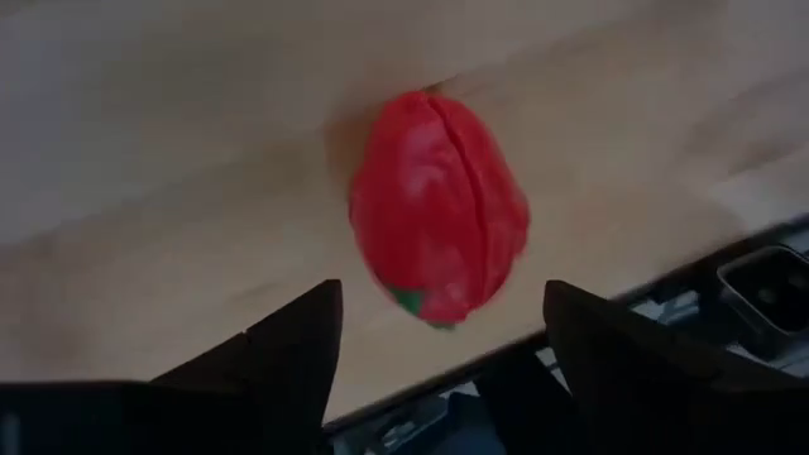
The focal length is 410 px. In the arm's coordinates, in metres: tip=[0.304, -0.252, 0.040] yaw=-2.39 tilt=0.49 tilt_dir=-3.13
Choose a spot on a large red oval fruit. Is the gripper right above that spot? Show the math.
Large red oval fruit: at (439, 216)
Going straight down, the gripper lands at: (445, 303)
Gap right in the image: about -0.002 m
Gap up in the image: about 0.028 m
Image right, in the arm's axes = (cos(yaw), sin(yaw)) = (cos(-2.39), sin(-2.39)) = (-0.731, -0.683)
Image up, in the arm's axes = (-sin(yaw), cos(yaw)) = (0.683, -0.731)
Move = gap right * image right + gap up * image up = -0.002 * (-0.731, -0.683) + 0.028 * (0.683, -0.731) = (0.021, -0.019) m
Goal = tip + move = (0.304, -0.252) + (0.021, -0.019) = (0.325, -0.271) m
Length of the move = sqrt(0.021^2 + (-0.019)^2) = 0.028 m
Lined up (within 0.02 m)? 0.028 >= 0.02, so no
